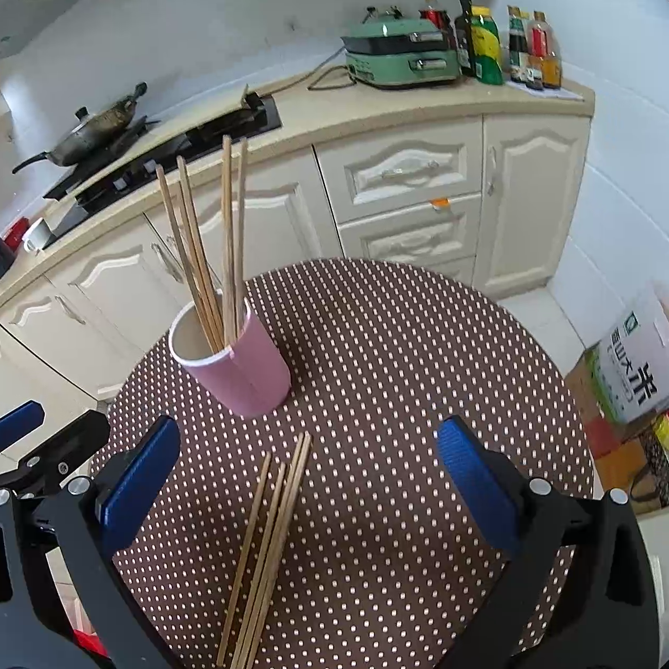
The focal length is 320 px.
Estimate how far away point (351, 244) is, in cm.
79.9
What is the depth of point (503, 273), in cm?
95.8
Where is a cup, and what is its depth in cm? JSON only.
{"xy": [242, 370], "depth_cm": 26.1}
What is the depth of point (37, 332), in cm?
84.3
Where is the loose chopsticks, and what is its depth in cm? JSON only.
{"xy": [277, 545], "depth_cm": 23.3}
